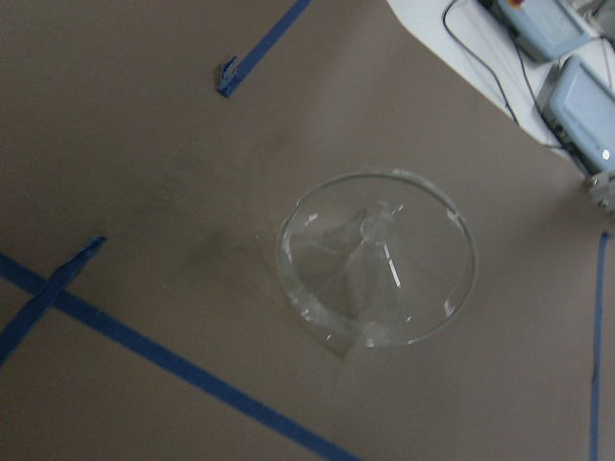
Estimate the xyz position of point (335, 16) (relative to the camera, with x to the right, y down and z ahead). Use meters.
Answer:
(0.026, -0.197, 0.406)

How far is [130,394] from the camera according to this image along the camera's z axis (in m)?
0.223

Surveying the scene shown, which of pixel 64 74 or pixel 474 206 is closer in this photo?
pixel 64 74

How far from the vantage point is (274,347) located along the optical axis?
265mm

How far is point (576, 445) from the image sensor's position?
0.346m

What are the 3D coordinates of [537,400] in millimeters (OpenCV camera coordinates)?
(178, 130, 345)

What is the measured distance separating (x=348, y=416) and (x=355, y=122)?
22.6 centimetres

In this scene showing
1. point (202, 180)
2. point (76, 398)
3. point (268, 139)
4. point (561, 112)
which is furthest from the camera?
point (561, 112)

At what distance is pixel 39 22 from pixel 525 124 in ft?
2.142

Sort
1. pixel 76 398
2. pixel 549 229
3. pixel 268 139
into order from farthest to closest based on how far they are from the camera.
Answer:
pixel 549 229 → pixel 268 139 → pixel 76 398

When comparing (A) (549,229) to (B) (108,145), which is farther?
(A) (549,229)

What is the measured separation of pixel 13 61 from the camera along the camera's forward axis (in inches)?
10.10

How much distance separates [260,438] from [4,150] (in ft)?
0.681

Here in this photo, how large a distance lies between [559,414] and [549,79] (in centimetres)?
63.7

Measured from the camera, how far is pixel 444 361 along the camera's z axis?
1.044ft

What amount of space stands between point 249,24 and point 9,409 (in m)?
0.304

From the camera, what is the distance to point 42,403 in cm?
20.5

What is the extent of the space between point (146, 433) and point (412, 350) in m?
0.178

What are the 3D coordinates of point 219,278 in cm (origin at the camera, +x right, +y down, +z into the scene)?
(-5.2, 2.7, 26.6)

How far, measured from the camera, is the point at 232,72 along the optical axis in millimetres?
329

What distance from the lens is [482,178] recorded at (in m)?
0.419

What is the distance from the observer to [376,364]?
292 mm

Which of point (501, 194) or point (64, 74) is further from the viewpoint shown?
point (501, 194)
